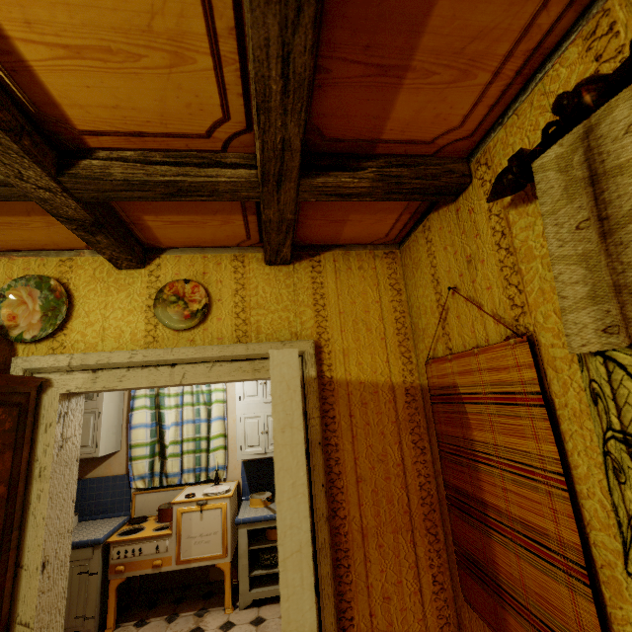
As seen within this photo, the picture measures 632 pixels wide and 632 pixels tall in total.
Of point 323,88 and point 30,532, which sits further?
point 30,532

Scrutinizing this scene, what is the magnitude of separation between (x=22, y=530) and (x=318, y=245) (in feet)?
6.73

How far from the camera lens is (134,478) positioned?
3.78 m

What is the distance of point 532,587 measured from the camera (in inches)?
41.8

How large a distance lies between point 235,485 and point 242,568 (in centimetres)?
78

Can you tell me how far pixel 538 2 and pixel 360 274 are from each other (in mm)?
1342

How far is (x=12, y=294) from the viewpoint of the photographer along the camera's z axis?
1695 mm

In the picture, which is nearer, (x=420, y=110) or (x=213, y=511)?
(x=420, y=110)

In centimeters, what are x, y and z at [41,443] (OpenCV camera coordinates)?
(-133, 62, 154)

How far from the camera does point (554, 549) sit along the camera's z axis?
0.97m

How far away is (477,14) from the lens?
82 centimetres

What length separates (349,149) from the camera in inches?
48.6

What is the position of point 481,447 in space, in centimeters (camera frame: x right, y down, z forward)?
(68, 54, 129)

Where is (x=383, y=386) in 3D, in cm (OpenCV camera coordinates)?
(39, 41, 184)

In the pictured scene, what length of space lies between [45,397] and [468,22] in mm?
2249

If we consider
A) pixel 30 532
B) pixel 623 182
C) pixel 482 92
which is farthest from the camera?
pixel 30 532

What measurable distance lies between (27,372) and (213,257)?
1098mm

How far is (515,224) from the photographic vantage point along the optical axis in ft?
3.59

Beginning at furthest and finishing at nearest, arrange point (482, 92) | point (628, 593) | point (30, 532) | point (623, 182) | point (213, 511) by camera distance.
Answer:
point (213, 511) > point (30, 532) > point (482, 92) > point (628, 593) > point (623, 182)

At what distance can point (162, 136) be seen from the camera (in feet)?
3.63

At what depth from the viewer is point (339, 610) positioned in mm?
1542

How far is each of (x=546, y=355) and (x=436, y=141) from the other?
87cm

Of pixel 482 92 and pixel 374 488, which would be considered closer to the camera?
pixel 482 92
